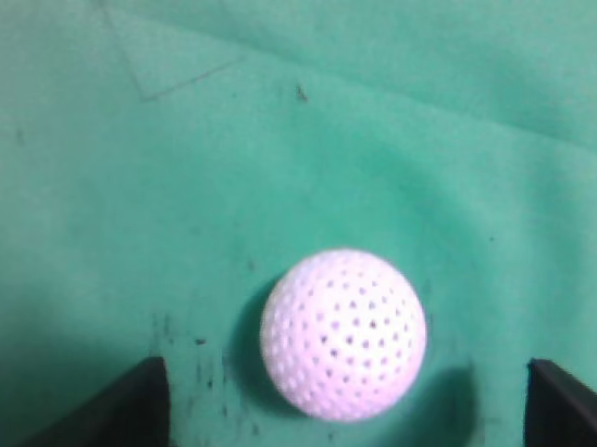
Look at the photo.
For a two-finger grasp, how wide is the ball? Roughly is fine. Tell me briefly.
To fit around the ball, the fingers should spread 4 centimeters.
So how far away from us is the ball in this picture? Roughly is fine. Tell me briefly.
The ball sits 12 centimeters from the camera.
